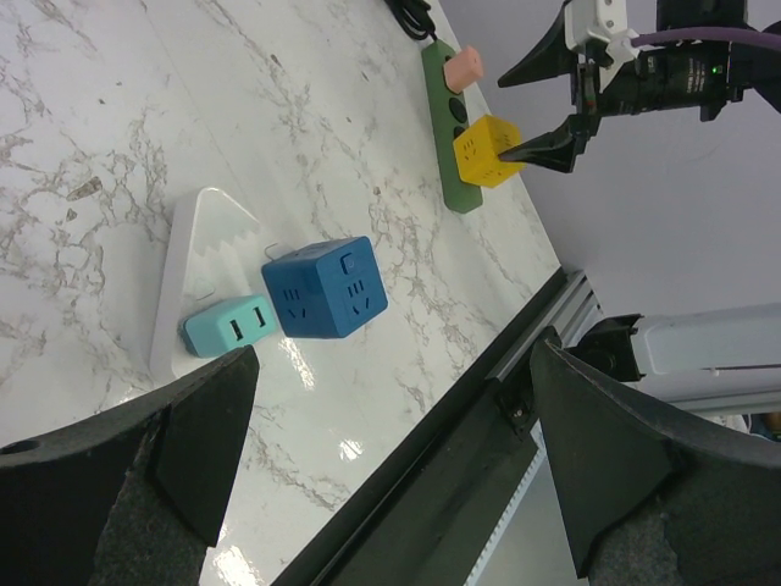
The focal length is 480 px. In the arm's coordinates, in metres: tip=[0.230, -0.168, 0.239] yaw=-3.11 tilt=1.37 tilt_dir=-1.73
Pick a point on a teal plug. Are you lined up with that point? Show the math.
Teal plug: at (232, 324)
Going straight down, the gripper lands at: (157, 432)
Gap right in the picture ≈ 0.008 m
Gap up in the picture ≈ 0.054 m
Picture right, in the arm's axes = (cos(yaw), sin(yaw)) = (cos(-3.11), sin(-3.11)) = (-1.000, -0.032)
Picture up, in the arm's axes = (-sin(yaw), cos(yaw)) = (0.032, -1.000)
Move = gap right · picture right + gap up · picture up = 0.008 · (-1.000, -0.032) + 0.054 · (0.032, -1.000) = (-0.006, -0.054) m
Target = tip + move = (0.230, -0.168) + (-0.006, -0.054) = (0.224, -0.222) m
Length of the move = √((-0.006)² + (-0.054)²) = 0.054 m
Lined up (within 0.02 m)? 0.054 ≥ 0.02, so no
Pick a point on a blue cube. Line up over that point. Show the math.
Blue cube: at (326, 289)
Going straight down, the gripper lands at: (157, 432)
Gap right in the picture ≈ 0.064 m
Gap up in the picture ≈ 0.088 m
Picture right, in the arm's axes = (cos(yaw), sin(yaw)) = (cos(-3.11), sin(-3.11)) = (-1.000, -0.032)
Picture up, in the arm's axes = (-sin(yaw), cos(yaw)) = (0.032, -1.000)
Move = gap right · picture right + gap up · picture up = 0.064 · (-1.000, -0.032) + 0.088 · (0.032, -1.000) = (-0.061, -0.090) m
Target = tip + move = (0.230, -0.168) + (-0.061, -0.090) = (0.169, -0.258) m
Length of the move = √((-0.061)² + (-0.090)²) = 0.109 m
Already lined up (within 0.02 m)? 0.109 ≥ 0.02, so no
